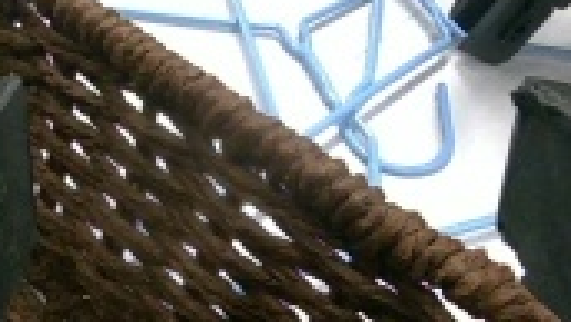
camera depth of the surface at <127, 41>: 148 mm
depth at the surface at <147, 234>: 170 mm
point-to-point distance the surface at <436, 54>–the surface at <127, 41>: 238 mm
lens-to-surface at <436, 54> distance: 360 mm
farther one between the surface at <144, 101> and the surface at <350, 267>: the surface at <144, 101>
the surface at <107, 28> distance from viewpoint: 150 mm
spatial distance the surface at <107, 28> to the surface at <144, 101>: 17 mm
